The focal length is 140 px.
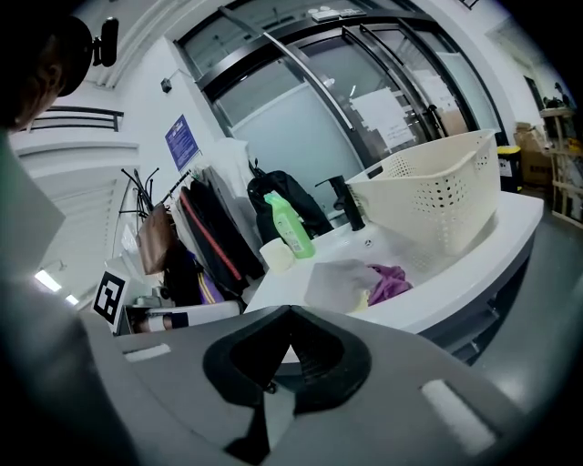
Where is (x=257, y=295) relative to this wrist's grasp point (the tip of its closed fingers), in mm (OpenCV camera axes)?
(-91, 119, 269)

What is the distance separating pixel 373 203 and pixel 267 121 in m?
1.312

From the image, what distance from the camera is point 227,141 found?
2.360ft

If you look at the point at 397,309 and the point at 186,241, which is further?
the point at 186,241

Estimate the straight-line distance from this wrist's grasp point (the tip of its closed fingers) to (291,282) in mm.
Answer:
279

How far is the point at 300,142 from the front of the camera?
3.553ft

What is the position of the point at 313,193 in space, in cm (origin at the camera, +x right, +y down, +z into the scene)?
(20.6, -39.0, 121.5)

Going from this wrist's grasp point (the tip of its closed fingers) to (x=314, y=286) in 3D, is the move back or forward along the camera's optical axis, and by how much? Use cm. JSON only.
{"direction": "forward", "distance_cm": 20.2}

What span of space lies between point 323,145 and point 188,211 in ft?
3.805

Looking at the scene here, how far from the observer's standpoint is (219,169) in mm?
751

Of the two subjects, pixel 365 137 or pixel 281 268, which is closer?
pixel 281 268

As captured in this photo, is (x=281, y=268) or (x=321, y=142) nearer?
(x=281, y=268)

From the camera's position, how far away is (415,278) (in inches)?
10.28

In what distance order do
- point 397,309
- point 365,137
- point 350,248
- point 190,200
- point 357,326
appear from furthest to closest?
point 365,137 > point 190,200 > point 350,248 > point 397,309 > point 357,326

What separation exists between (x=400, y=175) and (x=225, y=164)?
891mm

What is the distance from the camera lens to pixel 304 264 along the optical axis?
1.372 ft

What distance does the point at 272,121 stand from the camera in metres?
1.050

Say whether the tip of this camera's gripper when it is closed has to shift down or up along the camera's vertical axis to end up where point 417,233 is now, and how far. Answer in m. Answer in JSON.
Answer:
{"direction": "up", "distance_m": 0.058}

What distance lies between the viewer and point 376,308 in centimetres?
15.9

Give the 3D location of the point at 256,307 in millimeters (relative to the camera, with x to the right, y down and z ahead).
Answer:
(-88, 181, 322)

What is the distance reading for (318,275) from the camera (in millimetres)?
320

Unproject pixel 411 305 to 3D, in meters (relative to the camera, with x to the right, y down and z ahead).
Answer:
(0.149, 0.086, 0.128)

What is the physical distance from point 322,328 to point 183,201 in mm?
896

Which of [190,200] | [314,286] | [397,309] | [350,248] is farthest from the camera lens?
[190,200]

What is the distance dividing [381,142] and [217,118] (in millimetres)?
1544

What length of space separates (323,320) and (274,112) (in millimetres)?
1538

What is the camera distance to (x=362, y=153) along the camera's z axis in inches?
37.44
